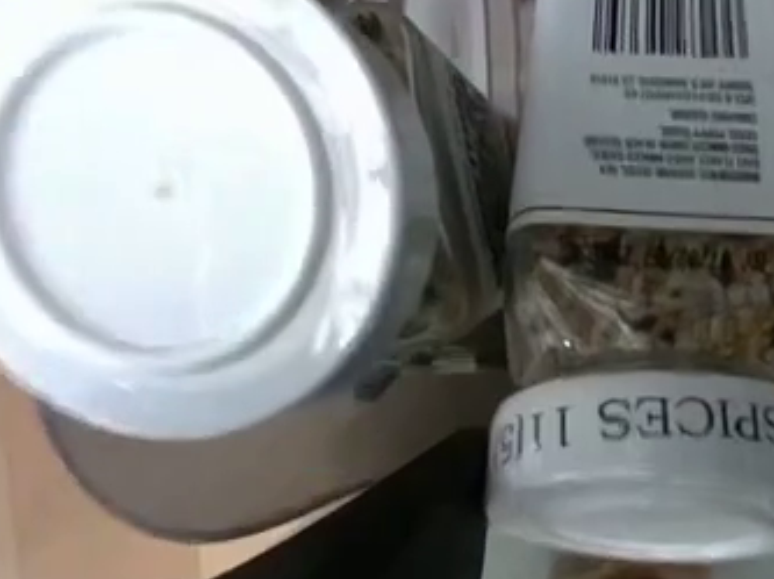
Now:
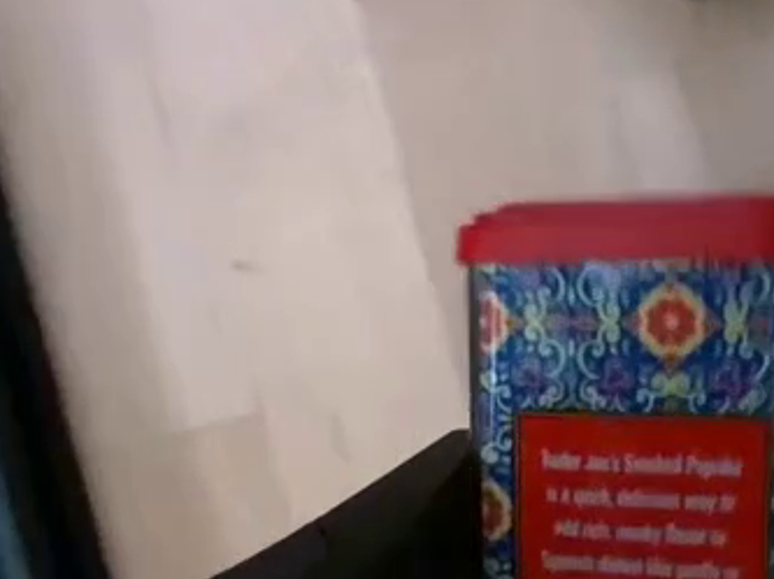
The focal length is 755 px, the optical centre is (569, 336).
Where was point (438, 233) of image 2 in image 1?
out of view
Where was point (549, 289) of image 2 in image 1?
out of view
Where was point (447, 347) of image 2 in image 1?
out of view
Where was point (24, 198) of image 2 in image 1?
out of view
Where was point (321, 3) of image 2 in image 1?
out of view
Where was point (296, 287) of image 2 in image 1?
out of view
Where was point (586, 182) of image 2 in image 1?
out of view
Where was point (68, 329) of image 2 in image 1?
out of view
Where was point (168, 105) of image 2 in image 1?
out of view
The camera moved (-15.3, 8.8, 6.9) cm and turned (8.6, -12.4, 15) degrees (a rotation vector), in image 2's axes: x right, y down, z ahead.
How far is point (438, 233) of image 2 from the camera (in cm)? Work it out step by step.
Same point in image 1: out of view, so can't triangulate
Estimated depth ≈ 15.8 cm
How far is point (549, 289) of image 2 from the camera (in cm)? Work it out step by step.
Same point in image 1: out of view, so can't triangulate
Estimated depth ≈ 8.3 cm
